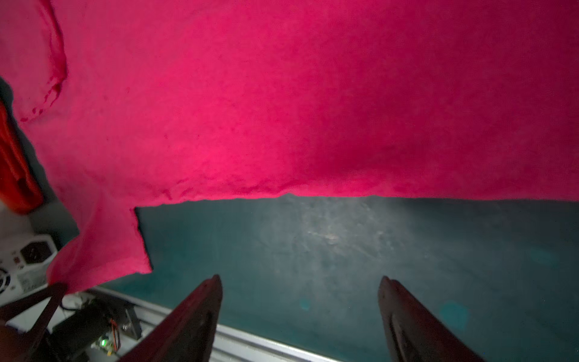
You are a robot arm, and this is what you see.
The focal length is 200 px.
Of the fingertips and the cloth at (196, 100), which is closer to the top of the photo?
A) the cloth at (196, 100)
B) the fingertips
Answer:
A) the cloth at (196, 100)
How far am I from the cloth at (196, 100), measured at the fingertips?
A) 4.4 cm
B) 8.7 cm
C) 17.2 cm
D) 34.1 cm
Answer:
C) 17.2 cm
